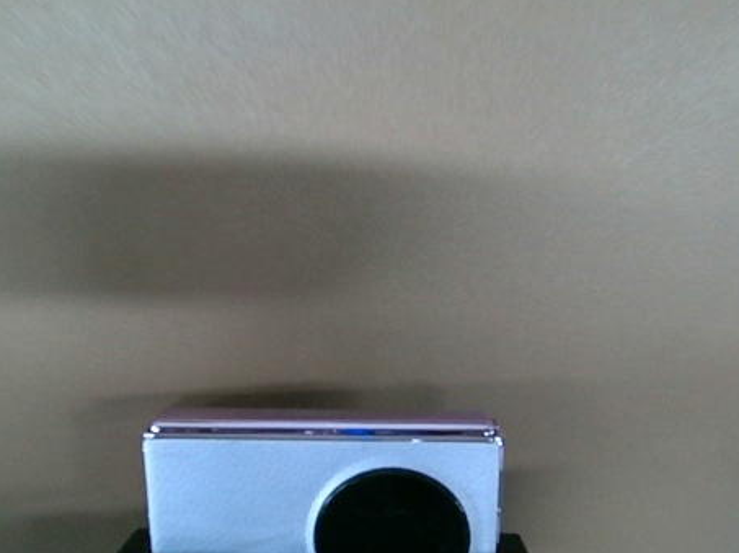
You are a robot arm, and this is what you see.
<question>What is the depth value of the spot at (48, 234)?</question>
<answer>~13.2 cm</answer>
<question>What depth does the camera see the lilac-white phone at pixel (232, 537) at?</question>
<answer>~12.8 cm</answer>
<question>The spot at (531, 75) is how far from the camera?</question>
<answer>~15.3 cm</answer>
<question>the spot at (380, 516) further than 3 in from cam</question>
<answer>yes</answer>
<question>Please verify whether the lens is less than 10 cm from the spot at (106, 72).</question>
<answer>no</answer>
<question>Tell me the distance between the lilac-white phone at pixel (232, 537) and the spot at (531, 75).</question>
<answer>~12.4 cm</answer>
